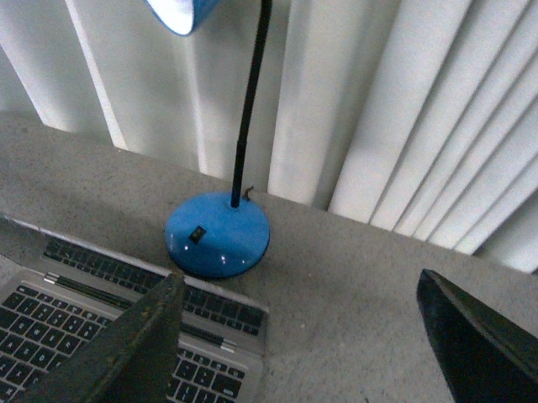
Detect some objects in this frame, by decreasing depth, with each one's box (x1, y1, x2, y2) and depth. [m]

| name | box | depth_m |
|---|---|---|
| blue desk lamp | [145, 0, 272, 278] | 0.422 |
| silver laptop | [0, 217, 268, 403] | 0.374 |
| white curtain | [0, 0, 538, 272] | 0.350 |

